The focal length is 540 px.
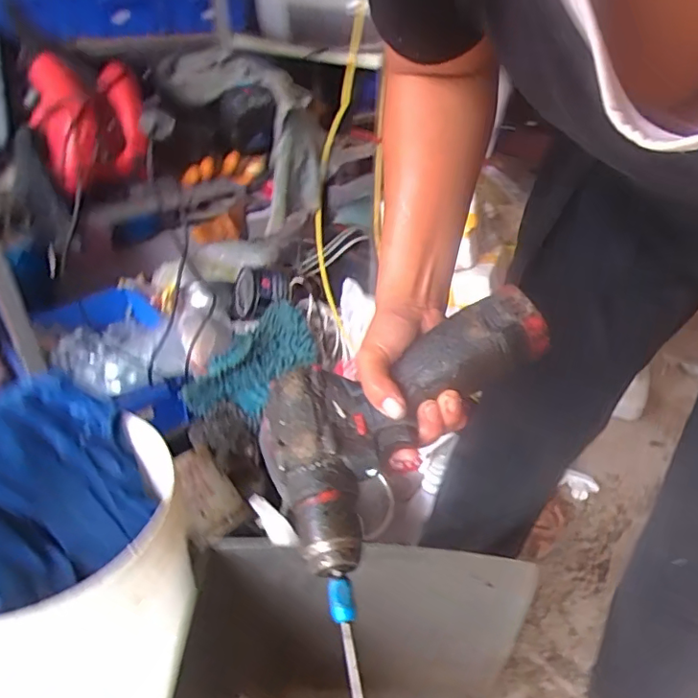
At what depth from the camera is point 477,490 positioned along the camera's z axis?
70.4cm

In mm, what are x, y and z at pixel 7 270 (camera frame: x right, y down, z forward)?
(-452, -103, 719)

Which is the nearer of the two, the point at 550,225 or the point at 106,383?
the point at 550,225

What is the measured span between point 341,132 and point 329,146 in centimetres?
5.9

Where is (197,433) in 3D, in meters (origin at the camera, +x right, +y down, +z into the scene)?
(-0.265, 0.148, 0.950)

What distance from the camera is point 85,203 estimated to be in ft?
2.315

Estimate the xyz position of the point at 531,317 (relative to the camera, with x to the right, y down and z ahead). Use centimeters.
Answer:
(12.1, -2.1, 36.2)

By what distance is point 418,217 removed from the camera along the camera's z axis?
40.7 centimetres

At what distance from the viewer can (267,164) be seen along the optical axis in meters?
0.894

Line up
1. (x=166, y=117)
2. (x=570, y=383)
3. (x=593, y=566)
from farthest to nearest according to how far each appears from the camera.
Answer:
1. (x=593, y=566)
2. (x=166, y=117)
3. (x=570, y=383)

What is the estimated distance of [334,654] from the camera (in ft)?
2.245

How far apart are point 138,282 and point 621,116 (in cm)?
126.0

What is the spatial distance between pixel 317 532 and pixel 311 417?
74mm

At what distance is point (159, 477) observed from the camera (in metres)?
0.774

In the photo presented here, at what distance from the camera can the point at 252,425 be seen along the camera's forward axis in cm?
96.1

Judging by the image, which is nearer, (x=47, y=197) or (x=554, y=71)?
(x=554, y=71)

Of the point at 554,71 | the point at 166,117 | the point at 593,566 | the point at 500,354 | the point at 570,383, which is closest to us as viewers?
the point at 554,71

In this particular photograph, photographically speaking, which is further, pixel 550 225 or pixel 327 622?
pixel 327 622

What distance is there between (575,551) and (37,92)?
1103 mm

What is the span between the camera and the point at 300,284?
3.933ft

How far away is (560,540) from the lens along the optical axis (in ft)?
3.259

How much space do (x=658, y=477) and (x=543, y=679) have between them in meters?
0.531

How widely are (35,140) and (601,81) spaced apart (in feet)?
2.393
